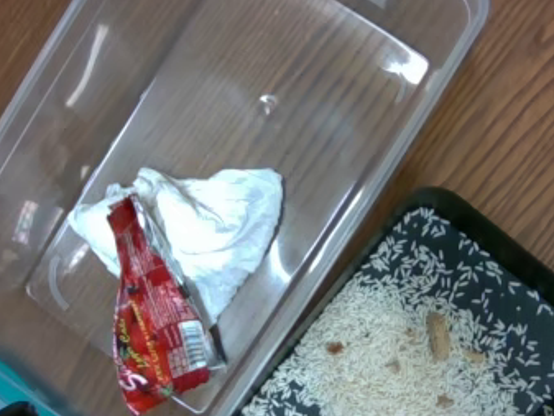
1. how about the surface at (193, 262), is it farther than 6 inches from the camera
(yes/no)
Yes
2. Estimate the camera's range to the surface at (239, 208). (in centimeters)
35.2
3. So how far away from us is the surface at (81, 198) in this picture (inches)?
15.1
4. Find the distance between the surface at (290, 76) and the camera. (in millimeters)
371
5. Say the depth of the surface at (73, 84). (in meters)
0.314
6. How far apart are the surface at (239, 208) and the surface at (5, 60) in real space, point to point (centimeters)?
20.9
